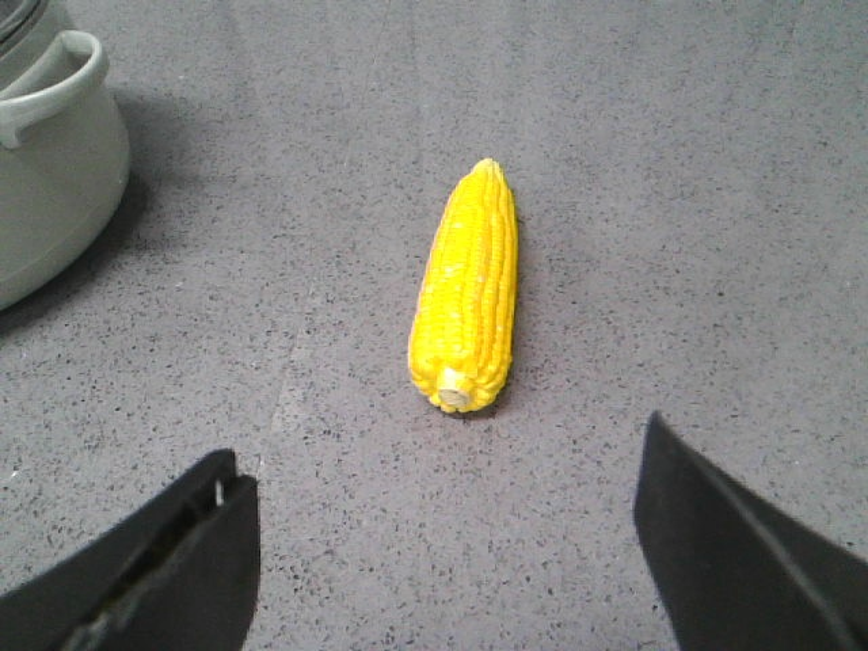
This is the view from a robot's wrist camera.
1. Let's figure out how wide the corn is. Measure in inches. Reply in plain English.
The corn is roughly 1.9 inches across.
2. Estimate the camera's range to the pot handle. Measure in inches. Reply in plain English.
In camera coordinates, the pot handle has a depth of 12.3 inches.
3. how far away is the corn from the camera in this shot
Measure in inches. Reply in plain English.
The estimated depth of the corn from the camera is 12.0 inches.
